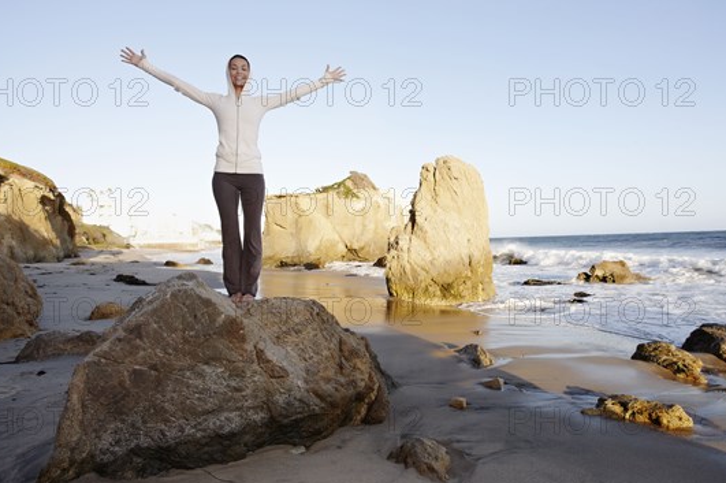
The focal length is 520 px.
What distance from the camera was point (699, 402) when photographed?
15.6ft

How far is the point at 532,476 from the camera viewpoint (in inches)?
123

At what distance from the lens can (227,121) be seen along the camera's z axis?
4.69 meters

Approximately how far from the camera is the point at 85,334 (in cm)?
622

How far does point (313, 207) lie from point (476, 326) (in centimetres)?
2395

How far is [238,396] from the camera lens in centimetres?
332

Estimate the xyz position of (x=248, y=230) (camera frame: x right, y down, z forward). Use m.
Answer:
(-1.04, -0.10, 4.73)

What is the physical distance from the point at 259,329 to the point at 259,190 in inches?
59.9

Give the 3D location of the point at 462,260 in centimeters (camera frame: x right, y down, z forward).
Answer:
(245, 47, 1276)

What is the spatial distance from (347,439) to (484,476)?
3.35 ft

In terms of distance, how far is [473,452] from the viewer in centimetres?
354

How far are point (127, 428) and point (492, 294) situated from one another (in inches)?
439

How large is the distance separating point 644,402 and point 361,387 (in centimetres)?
233

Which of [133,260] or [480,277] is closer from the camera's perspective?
[480,277]

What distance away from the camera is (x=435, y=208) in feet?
43.9

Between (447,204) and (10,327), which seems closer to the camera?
(10,327)

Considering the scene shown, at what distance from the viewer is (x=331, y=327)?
4.08m

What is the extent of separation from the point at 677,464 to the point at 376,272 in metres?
19.4

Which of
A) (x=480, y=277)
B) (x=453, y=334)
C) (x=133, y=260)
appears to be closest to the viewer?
(x=453, y=334)

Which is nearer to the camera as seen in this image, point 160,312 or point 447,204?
point 160,312

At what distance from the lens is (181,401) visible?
321 cm

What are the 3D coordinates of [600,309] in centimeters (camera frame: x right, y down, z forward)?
(493, 142, 1073)

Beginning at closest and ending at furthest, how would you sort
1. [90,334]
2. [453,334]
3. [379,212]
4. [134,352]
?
[134,352], [90,334], [453,334], [379,212]
